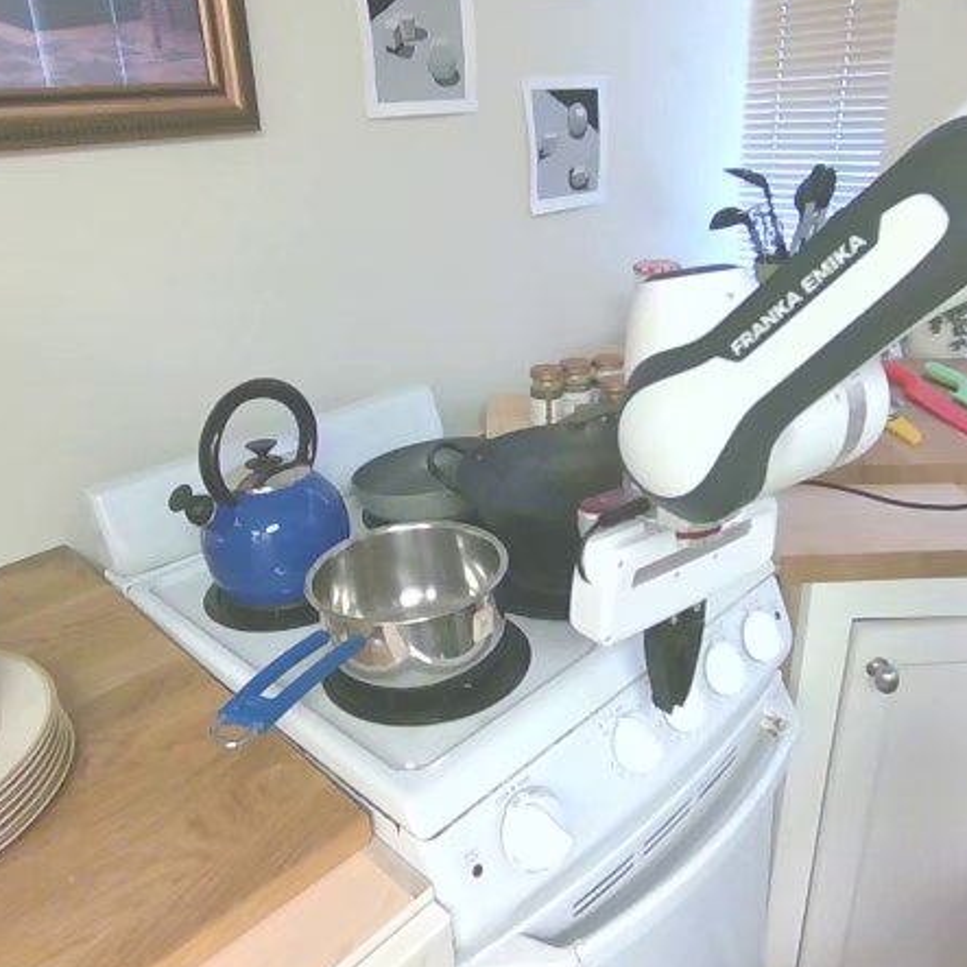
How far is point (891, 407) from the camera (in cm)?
51.7
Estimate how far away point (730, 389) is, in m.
0.440
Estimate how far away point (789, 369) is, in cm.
41.6
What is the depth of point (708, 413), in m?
0.449
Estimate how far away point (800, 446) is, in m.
0.473
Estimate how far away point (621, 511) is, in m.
0.600
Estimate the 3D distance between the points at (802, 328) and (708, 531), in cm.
24.2
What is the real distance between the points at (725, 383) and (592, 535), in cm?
17.9
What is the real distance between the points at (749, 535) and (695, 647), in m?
0.099
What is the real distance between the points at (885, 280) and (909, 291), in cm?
1.1
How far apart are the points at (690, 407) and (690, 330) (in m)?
0.123
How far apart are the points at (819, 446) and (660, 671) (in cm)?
26.6
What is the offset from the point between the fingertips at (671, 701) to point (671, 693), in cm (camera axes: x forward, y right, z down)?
-1.8, -0.5, -1.2
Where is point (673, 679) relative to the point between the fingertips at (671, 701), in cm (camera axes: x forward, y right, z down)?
-2.5, -0.5, -2.4
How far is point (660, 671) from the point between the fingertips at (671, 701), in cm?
3.7
